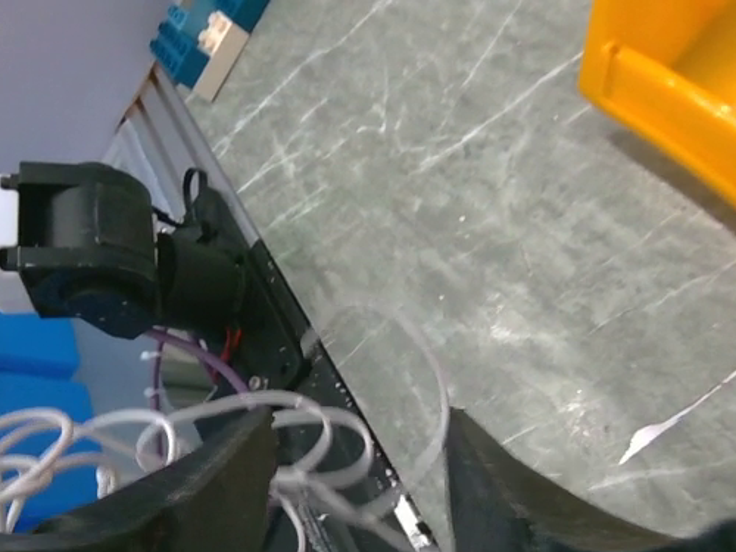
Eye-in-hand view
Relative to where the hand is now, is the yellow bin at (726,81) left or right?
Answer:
Right
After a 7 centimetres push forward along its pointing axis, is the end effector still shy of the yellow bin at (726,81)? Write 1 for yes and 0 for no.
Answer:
1
